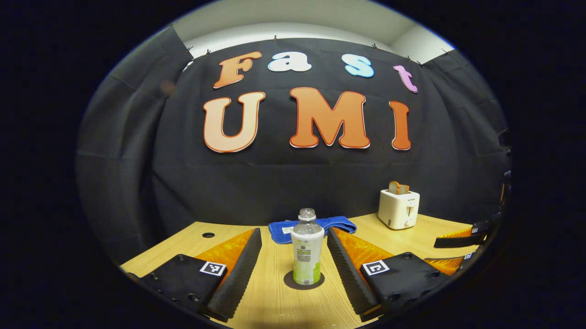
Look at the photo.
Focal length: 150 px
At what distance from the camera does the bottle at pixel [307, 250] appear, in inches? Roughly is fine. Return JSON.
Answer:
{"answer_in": 8}
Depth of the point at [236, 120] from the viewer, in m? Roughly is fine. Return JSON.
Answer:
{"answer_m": 0.53}
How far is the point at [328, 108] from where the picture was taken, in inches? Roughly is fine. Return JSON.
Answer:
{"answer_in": 21}
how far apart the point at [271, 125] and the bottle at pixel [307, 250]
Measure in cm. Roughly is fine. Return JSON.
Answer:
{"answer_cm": 48}
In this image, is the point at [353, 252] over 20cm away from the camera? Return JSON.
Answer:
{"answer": false}
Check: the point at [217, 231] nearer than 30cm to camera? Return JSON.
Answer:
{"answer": false}
